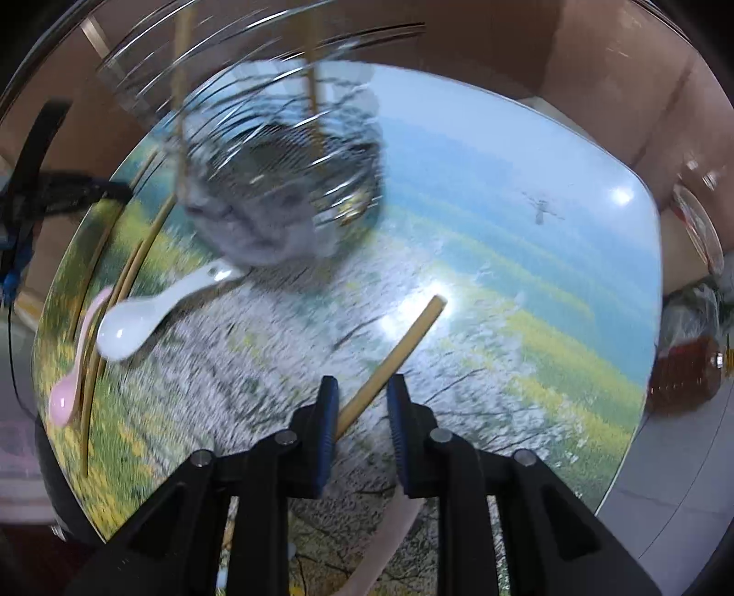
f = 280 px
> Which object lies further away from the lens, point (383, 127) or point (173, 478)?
point (383, 127)
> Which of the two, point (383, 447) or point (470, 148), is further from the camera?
point (470, 148)
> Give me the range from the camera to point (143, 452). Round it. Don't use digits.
thirteen centimetres
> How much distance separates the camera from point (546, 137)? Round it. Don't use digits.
eighteen centimetres
